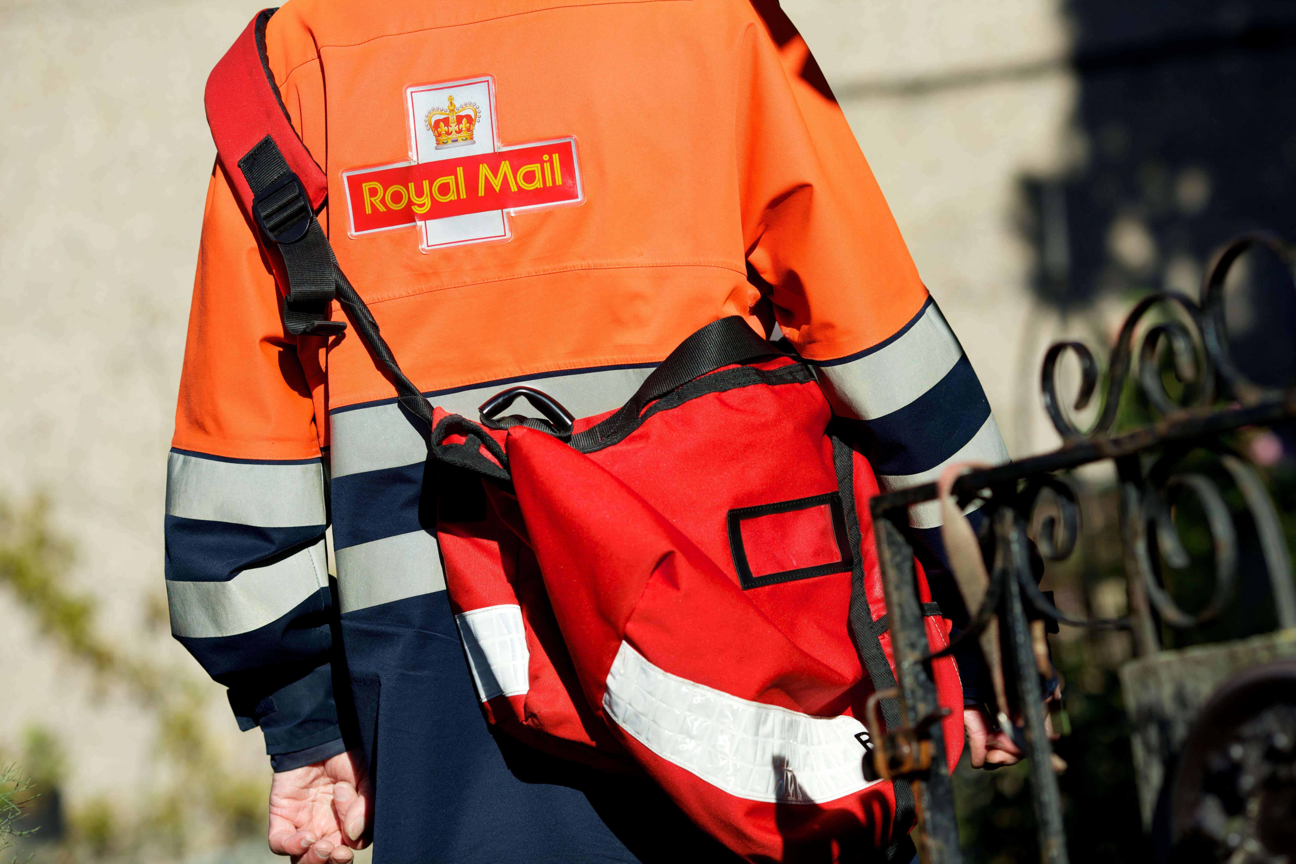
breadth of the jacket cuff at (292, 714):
0.086 metres.
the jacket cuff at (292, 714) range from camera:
1.221 metres.
